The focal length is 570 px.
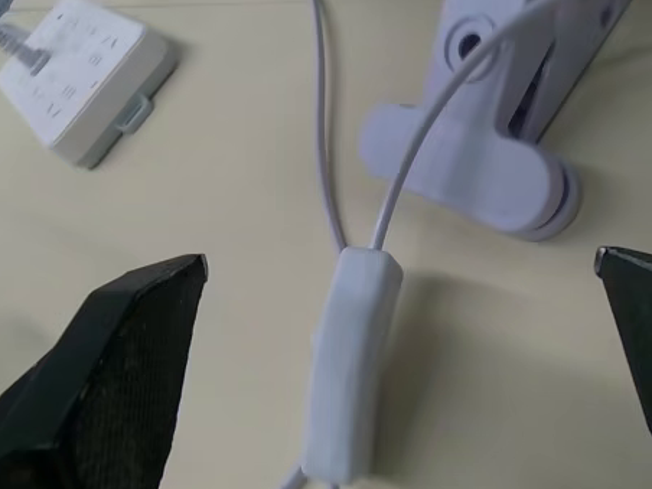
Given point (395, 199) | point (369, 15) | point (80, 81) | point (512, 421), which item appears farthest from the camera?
point (80, 81)

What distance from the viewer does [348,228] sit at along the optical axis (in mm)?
199

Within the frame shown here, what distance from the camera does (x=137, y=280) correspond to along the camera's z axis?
82mm

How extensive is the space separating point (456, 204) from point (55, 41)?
336 millimetres

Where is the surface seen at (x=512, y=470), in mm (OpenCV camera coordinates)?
(43, 53, 133)

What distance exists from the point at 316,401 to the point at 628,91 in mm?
123

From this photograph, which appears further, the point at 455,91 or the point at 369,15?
the point at 369,15

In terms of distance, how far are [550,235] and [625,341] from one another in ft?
0.207

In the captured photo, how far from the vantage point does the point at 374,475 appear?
6.11 inches

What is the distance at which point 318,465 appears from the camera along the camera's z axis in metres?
0.142

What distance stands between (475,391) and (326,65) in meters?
0.158

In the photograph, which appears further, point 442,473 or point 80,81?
point 80,81

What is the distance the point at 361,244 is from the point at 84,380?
135 millimetres

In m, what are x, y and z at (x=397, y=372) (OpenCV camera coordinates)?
(0.020, 0.037, 0.164)

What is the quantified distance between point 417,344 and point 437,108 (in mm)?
67

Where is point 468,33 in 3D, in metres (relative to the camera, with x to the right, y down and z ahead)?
(0.040, -0.060, 0.157)

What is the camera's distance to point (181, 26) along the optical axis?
349mm

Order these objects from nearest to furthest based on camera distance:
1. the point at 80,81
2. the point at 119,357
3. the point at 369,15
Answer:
the point at 119,357
the point at 369,15
the point at 80,81

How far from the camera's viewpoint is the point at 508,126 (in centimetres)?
16.4

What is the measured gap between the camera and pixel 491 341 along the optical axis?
0.151 meters

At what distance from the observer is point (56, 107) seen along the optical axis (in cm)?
33.3

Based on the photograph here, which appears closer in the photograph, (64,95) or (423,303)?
(423,303)

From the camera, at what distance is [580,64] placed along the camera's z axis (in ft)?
0.550
